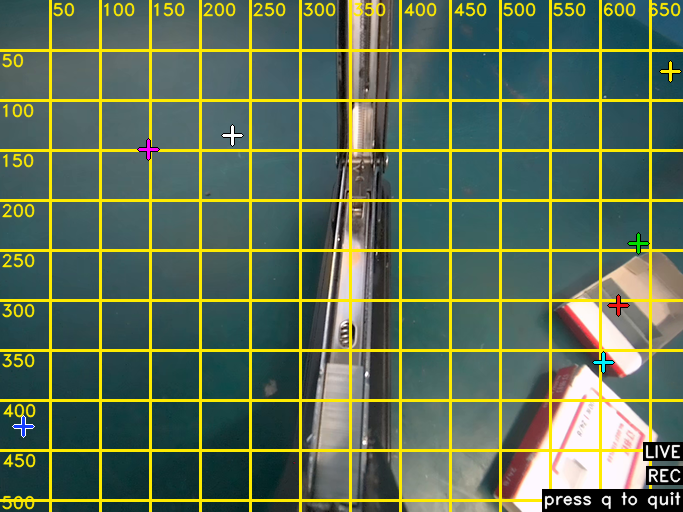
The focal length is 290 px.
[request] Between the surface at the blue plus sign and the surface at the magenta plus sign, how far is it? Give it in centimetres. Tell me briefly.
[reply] That's roughly 12.9 centimetres.
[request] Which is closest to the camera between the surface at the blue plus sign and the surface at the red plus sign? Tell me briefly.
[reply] The surface at the blue plus sign is closest.
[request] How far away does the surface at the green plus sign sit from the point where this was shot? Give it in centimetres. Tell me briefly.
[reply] The depth is 19.3 centimetres.
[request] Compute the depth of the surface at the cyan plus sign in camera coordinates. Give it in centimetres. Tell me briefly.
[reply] 14.7 centimetres, roughly.
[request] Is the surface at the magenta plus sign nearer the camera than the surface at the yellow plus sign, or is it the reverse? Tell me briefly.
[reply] The nearer one is the surface at the magenta plus sign.
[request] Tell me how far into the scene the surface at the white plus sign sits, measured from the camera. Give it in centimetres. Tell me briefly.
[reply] About 17.5 centimetres.
